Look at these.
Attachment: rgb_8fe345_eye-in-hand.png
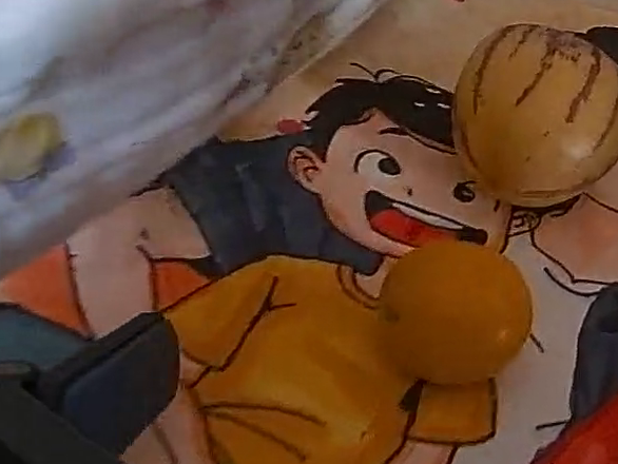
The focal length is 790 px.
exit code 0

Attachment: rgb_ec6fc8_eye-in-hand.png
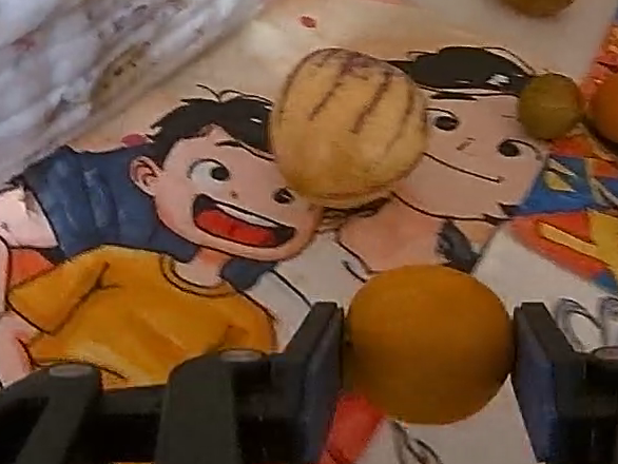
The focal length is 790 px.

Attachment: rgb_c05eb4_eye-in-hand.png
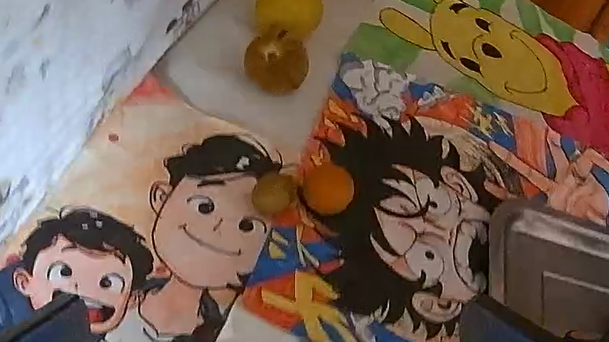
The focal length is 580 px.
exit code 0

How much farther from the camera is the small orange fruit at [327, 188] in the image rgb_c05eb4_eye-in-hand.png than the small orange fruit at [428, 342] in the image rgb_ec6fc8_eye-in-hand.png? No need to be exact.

241 mm.

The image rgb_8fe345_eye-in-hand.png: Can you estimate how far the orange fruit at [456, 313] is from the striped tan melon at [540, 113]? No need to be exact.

64 mm.

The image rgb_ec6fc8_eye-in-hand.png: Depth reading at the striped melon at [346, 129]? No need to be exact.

238 mm.

